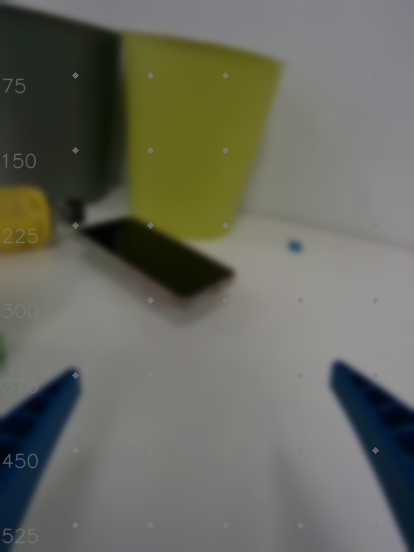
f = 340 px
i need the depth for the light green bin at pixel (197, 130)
That's 0.388m.
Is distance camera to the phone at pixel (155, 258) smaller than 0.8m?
Yes
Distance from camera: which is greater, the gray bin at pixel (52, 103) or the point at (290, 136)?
That's the point at (290, 136).
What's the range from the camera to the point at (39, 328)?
The point at (39, 328) sits about 0.273m away.
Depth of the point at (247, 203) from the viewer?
0.607m from the camera.
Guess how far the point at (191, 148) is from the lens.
Maybe 0.400m.
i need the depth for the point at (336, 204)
Looks like 0.580m.
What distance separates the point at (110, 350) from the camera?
0.265m, roughly.
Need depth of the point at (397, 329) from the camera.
Close to 0.365m.
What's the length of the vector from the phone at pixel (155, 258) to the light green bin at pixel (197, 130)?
0.166m or so.
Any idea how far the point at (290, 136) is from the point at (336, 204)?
~0.141m
